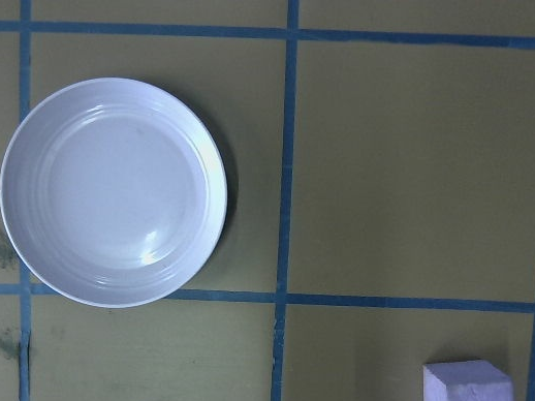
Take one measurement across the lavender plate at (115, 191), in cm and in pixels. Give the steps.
Physical size ≈ 20.0 cm
Edge pixels: (113, 78), (113, 307)
Size in pixels = 307 - 78 = 229 px
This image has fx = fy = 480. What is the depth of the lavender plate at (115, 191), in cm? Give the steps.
Depth = focal length × physical size / size in pixels = 480 × 20.0 / 229 = 41.9 cm
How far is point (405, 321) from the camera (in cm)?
44.9
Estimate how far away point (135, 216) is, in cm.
44.3
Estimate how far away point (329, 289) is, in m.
0.448
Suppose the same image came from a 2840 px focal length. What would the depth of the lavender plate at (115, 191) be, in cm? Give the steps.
Depth = focal length × physical size / size in pixels = 2840 × 20.0 / 229 = 248.0 cm
